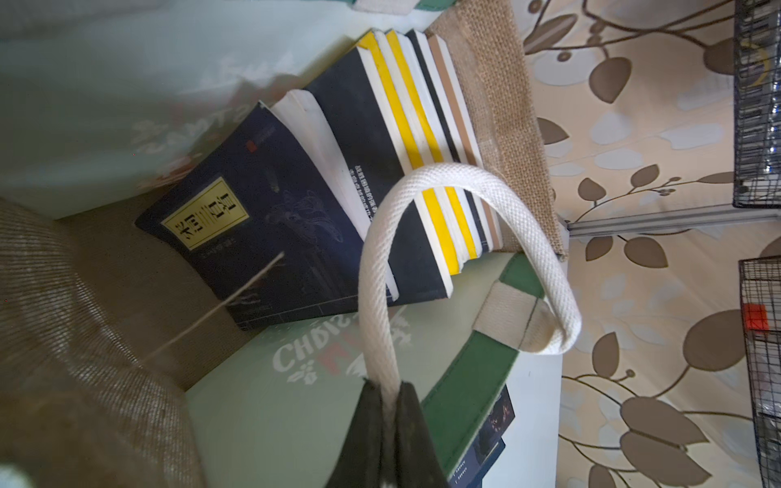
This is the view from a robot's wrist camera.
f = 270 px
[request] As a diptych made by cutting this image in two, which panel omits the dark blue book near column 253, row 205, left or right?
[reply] right
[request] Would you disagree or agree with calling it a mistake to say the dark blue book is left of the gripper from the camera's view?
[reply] disagree
